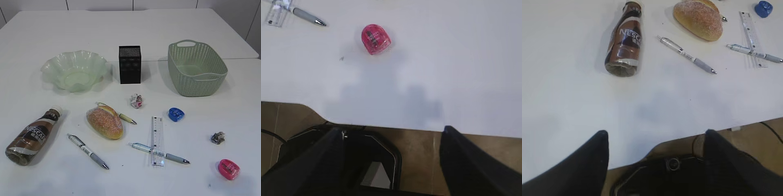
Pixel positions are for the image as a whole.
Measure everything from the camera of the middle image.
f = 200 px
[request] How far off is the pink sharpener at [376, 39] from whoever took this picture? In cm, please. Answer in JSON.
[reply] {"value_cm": 29}
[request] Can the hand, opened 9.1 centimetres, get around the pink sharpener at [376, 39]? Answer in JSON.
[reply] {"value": true}
